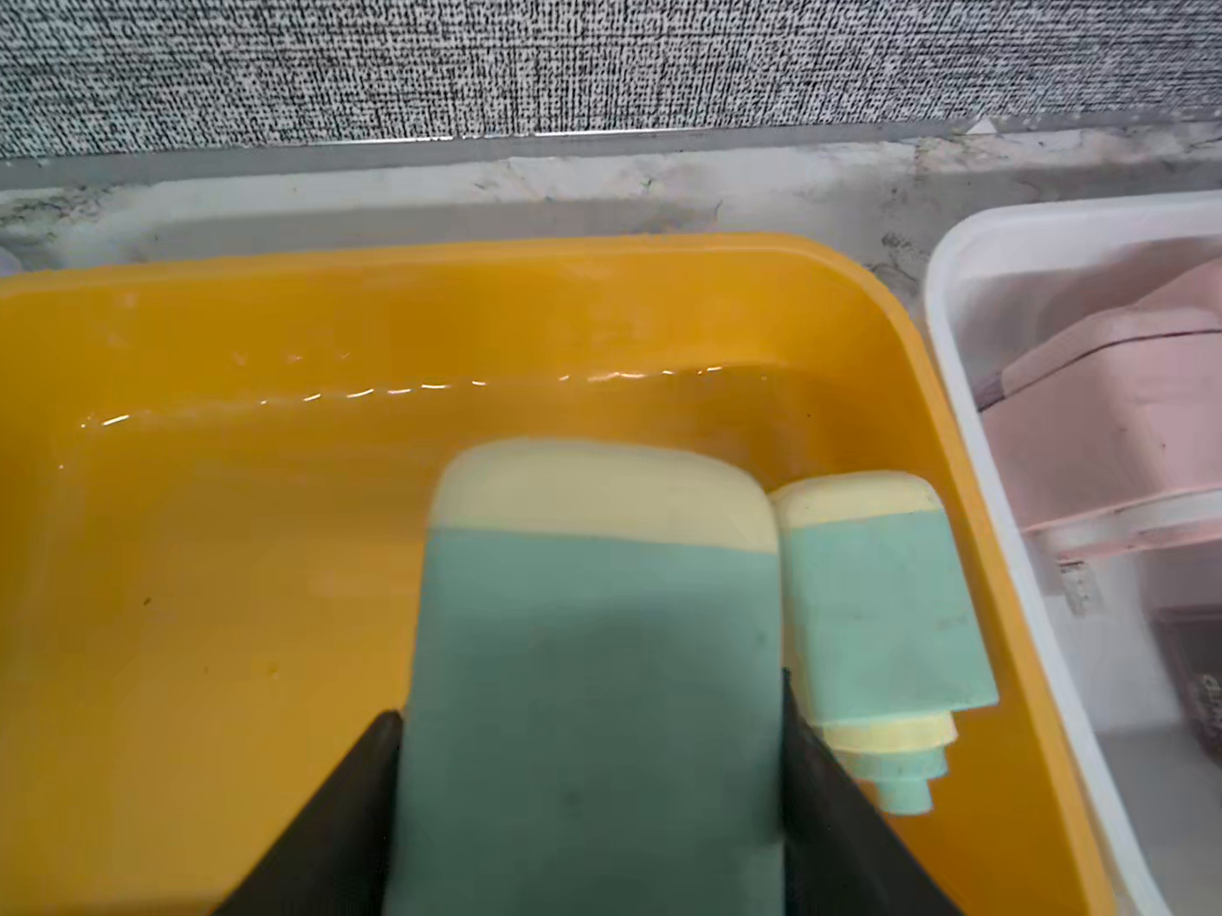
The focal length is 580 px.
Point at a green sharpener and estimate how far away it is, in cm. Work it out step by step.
Location: (589, 641)
Edges: (411, 677), (782, 677)
Size in the image = 782 − 411 = 371 px
Actual size ≈ 4.9 cm
Distance = focal length × actual size / size in the image = 580 × 4.9 / 371 = 7.7 cm
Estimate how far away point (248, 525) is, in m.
0.230
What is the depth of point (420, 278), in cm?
20.9
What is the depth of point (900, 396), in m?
0.201
